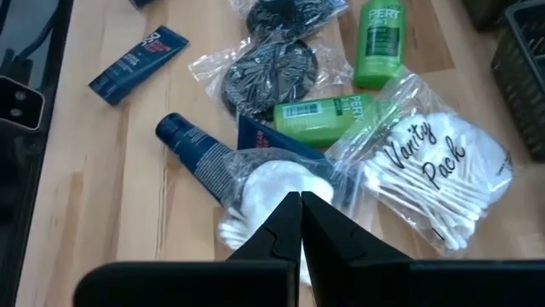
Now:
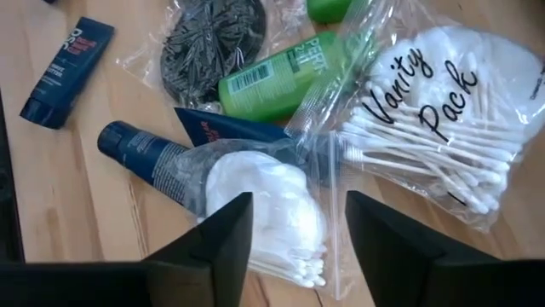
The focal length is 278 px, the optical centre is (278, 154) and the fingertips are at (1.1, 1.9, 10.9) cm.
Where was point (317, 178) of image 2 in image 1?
[342, 194]
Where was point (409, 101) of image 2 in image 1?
[416, 157]
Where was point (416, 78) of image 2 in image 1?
[424, 142]
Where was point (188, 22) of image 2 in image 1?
[257, 56]
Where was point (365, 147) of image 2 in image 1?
[379, 182]
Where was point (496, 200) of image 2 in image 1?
[465, 241]
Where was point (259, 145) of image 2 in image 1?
[303, 159]
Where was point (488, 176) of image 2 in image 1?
[462, 220]
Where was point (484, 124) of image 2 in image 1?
[465, 185]
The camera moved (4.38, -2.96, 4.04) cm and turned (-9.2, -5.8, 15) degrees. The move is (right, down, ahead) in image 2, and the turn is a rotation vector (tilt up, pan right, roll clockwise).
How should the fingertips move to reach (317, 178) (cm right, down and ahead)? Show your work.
In image 1: (342, 194)
Lens distortion: small
With the camera's turn undone = (342, 194) rotated by (9.2, 5.8, -15) degrees = (374, 128)
Disparity in x = 374 - 317 = 57 px
Pixels from centre = 374 - 278 = 96 px
Depth = (focal length * move right - pixels from centre * move ahead) / disparity = (278 * 4.38 - 96 * 4.04) / 57 = (1217.64 - 387.84) / 57 = 829.8 / 57 = 14.6 cm
Right of the camera = (x - centre x) * depth / focal length = (317 - 278) * 14.6 / 278 = 2.0 cm
Down from the camera = (y - centre y) * depth / focal length = (178 - 154) * 14.6 / 278 = 1.3 cm
From the fingertips = (right, down, depth) - fingertips = (2.0, 1.3, 14.6) - (1.1, 1.9, 10.9) = (0.9, -0.6, 3.7) cm
Would closing now pinch that exact spot? no
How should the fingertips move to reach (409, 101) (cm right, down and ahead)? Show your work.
In image 1: (416, 157)
Lens distortion: small
With the camera's turn undone = (416, 157) rotated by (9.2, 5.8, -15) degrees = (446, 68)
Disparity in x = 446 - 409 = 37 px
Pixels from centre = 446 - 278 = 168 px
Depth = (focal length * move right - pixels from centre * move ahead) / disparity = (278 * 4.38 - 168 * 4.04) / 37 = (1217.64 - 678.72) / 37 = 538.92 / 37 = 14.6 cm
Right of the camera = (x - centre x) * depth / focal length = (409 - 278) * 14.6 / 278 = 6.9 cm
Down from the camera = (y - centre y) * depth / focal length = (101 - 154) * 14.6 / 278 = -2.8 cm
From the fingertips = (right, down, depth) - fingertips = (6.9, -2.8, 14.6) - (1.1, 1.9, 10.9) = (5.8, -4.7, 3.7) cm
Would closing now pinch that exact spot? no
